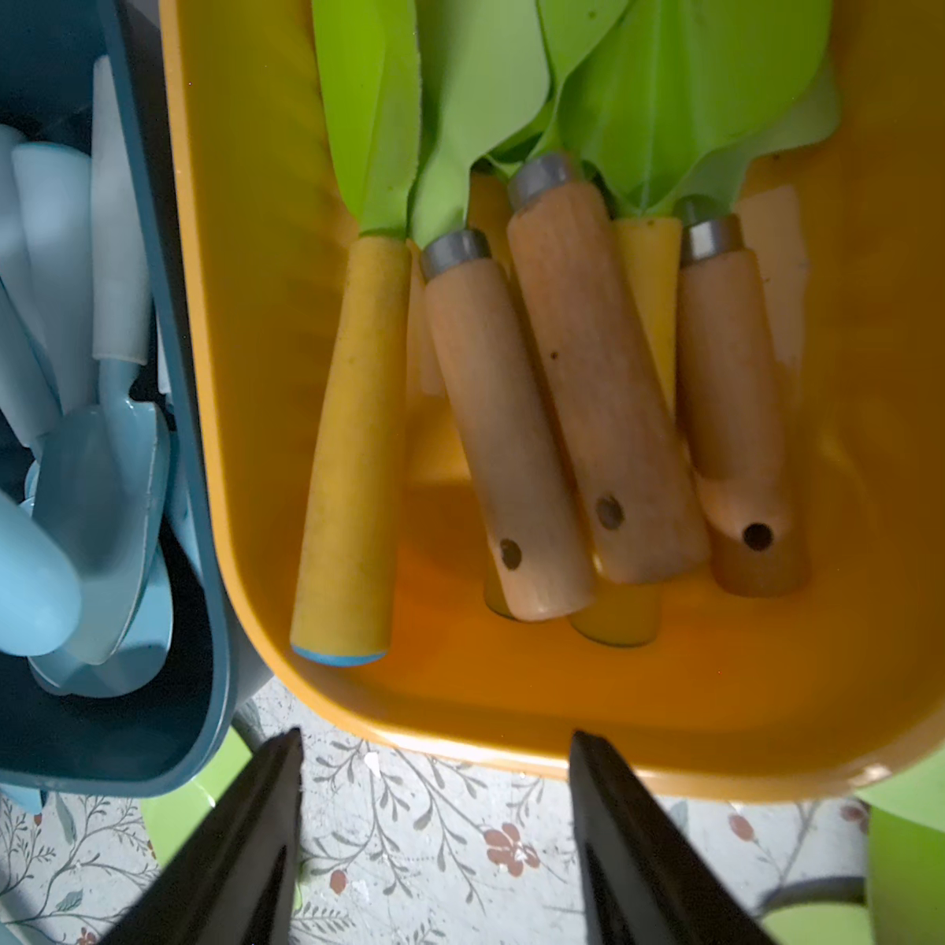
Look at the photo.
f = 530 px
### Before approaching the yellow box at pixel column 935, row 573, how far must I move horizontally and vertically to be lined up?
right by 89mm, up by 28mm

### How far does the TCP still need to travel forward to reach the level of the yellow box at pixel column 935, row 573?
16mm

